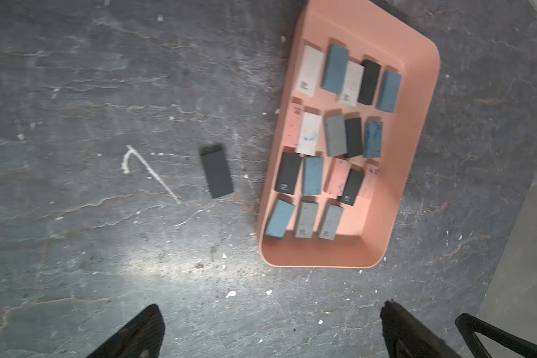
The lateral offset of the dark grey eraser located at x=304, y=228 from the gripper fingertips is 4 centimeters to the right.
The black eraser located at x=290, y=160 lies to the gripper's right.
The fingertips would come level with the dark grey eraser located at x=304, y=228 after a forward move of 18 centimeters.
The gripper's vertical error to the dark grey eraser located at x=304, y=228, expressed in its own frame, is 8 centimeters down.
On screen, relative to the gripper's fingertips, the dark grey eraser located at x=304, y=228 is higher.
